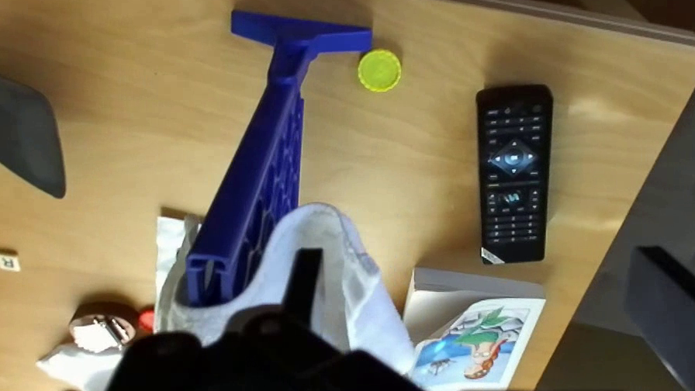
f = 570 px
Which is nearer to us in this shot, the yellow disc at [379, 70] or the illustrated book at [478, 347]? The yellow disc
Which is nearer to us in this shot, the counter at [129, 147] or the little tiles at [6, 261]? The counter
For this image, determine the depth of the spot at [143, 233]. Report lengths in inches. 21 inches
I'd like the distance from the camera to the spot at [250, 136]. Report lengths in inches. 11 inches
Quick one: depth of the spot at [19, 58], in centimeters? 45 centimeters
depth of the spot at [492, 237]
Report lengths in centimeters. 47 centimeters
